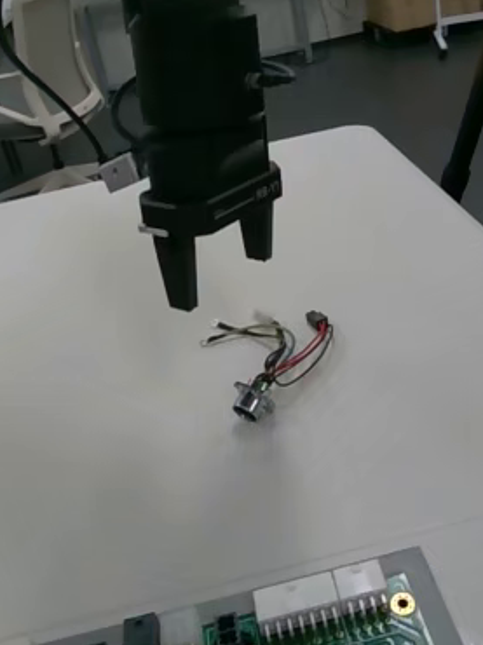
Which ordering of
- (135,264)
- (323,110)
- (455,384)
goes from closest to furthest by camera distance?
1. (455,384)
2. (135,264)
3. (323,110)

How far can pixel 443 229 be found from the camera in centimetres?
82.2

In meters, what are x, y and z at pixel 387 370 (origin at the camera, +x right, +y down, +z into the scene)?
(0.131, 0.042, 0.615)

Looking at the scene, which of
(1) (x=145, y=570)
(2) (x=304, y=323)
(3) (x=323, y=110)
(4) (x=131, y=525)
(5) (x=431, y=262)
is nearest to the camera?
(1) (x=145, y=570)

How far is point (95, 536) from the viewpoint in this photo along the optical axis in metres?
0.522

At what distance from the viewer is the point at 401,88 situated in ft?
13.534

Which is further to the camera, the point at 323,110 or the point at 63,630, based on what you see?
the point at 323,110

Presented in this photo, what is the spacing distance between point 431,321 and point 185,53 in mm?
363

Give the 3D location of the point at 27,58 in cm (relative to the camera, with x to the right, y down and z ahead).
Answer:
(-88.6, -109.3, 277.5)

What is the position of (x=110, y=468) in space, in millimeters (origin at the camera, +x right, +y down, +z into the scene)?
(-108, 120, 583)

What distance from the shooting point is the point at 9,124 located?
3099mm

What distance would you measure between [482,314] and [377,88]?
3921 mm

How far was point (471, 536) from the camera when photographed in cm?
45.1

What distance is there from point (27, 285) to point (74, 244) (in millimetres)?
115

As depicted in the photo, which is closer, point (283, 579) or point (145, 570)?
point (283, 579)

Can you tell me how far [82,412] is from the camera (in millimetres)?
656

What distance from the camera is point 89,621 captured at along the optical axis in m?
0.460

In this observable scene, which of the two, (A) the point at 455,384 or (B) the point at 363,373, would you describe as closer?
(A) the point at 455,384

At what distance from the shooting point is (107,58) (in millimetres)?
4949

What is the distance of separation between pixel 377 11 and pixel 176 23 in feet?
16.564

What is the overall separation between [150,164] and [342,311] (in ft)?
1.012

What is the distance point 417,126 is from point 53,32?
6.075ft

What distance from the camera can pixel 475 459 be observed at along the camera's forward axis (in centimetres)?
50.6
